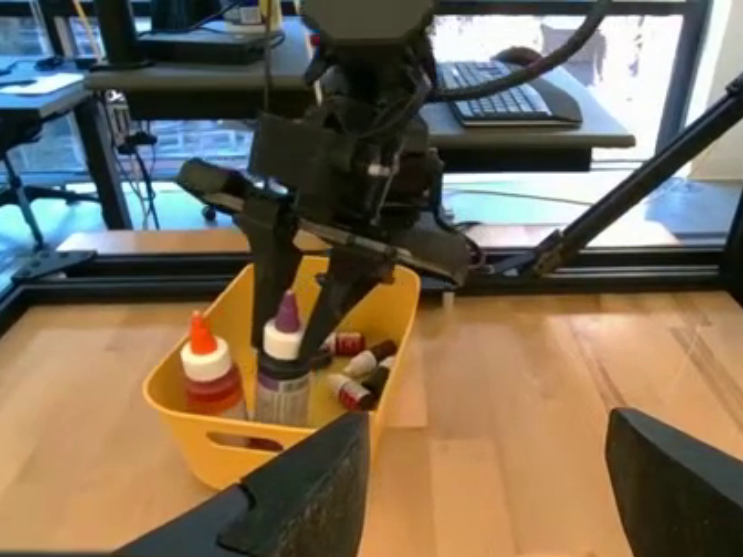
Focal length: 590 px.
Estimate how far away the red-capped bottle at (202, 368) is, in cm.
33.2
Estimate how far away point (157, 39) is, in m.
0.819
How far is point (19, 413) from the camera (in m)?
0.440
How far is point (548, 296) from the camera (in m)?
0.595
